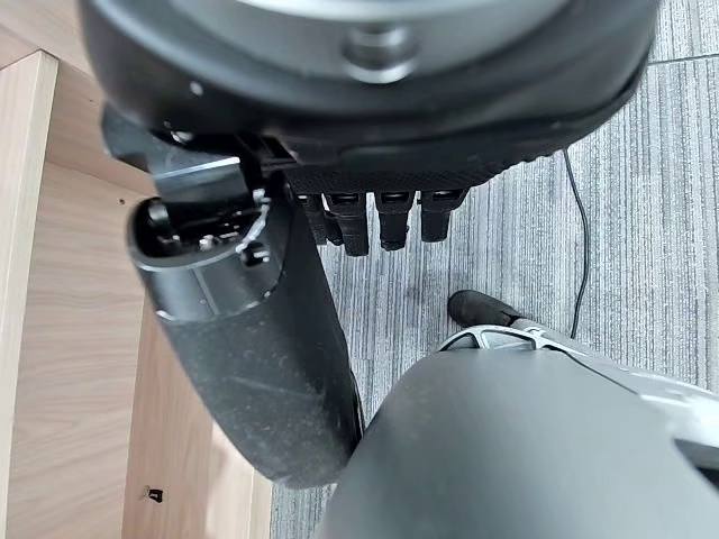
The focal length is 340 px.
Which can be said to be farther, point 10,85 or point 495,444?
point 10,85

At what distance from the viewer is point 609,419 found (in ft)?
0.48

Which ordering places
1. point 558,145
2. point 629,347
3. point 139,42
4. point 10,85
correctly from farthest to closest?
1. point 629,347
2. point 10,85
3. point 558,145
4. point 139,42

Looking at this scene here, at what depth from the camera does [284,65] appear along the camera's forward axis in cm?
4.6

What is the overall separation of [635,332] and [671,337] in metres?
0.04

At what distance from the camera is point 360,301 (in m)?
0.67

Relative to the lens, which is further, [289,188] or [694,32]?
[694,32]

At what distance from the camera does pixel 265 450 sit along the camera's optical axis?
0.09 metres

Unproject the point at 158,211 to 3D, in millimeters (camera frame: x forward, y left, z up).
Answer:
(65, 38, 13)

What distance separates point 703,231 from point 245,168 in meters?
0.69

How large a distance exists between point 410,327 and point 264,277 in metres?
0.58

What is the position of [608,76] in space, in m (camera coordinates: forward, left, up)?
(0.053, -0.039, 0.032)

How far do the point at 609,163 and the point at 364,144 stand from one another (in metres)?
0.66

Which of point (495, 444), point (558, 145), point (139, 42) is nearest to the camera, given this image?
point (139, 42)

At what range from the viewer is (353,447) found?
0.330 ft

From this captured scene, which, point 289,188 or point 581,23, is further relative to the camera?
point 289,188

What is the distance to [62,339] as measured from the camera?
0.52 m

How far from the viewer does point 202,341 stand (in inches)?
2.55

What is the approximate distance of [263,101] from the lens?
0.162ft

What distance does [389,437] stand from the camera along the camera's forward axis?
0.09m

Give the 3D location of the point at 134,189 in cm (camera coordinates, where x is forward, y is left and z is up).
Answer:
(63.0, 41.3, 16.8)

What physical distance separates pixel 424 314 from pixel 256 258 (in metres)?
0.58

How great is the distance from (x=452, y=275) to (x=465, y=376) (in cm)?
49.6
